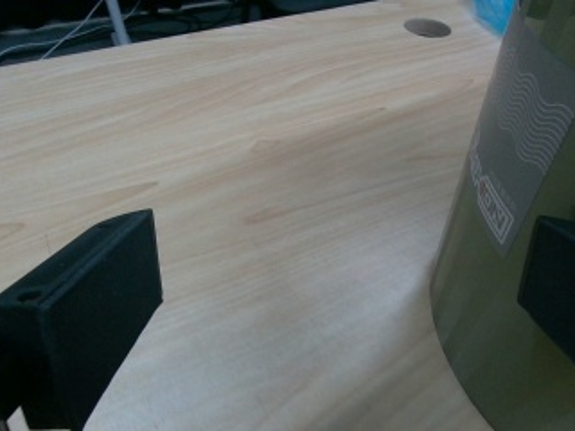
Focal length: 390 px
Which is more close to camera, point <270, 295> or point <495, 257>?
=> point <495, 257>
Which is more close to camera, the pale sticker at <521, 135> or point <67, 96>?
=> the pale sticker at <521, 135>
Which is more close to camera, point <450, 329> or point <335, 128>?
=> point <450, 329>
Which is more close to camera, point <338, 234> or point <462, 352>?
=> point <462, 352>
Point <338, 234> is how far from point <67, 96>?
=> 9.4 in
